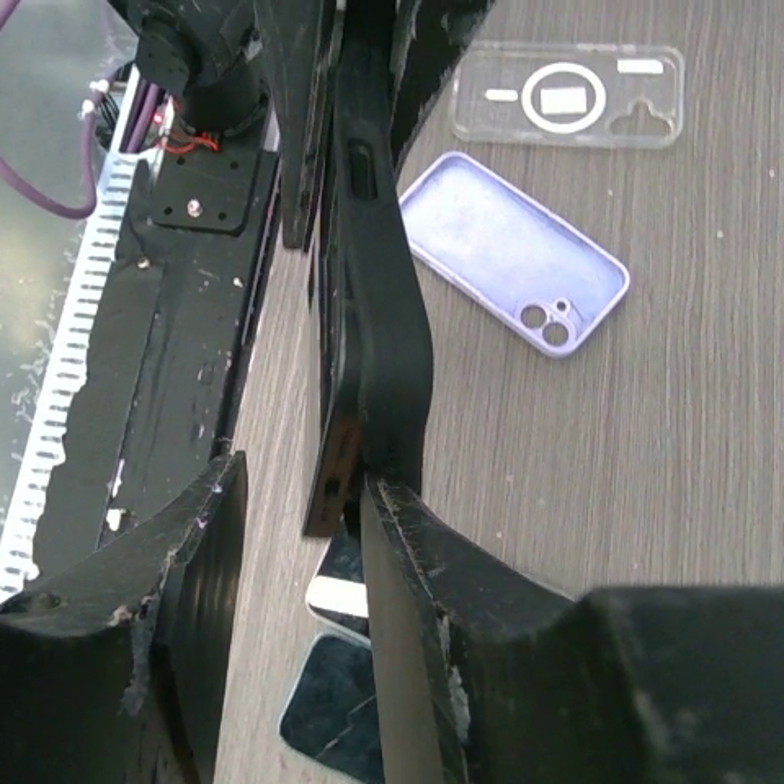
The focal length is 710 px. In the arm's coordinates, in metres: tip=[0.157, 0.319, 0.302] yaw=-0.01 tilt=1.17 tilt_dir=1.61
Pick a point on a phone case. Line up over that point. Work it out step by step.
Phone case: at (492, 240)
Where the gripper would land: (361, 557)
Error right in the picture: about 0.089 m
Error up in the picture: about 0.203 m
Picture right, in the arm's axes = (cos(yaw), sin(yaw)) = (cos(-0.01), sin(-0.01)) = (1.000, -0.010)
Picture up, in the arm's axes = (-sin(yaw), cos(yaw)) = (0.010, 1.000)
Move = error right * picture right + error up * picture up = 0.089 * (1.000, -0.010) + 0.203 * (0.010, 1.000) = (0.091, 0.202) m
Target = tip + move = (0.157, 0.319) + (0.091, 0.202) = (0.248, 0.521) m
Distance to move = sqrt(0.091^2 + 0.202^2) = 0.222 m
Already lined up (within 0.02 m)? 0.222 >= 0.02, so no
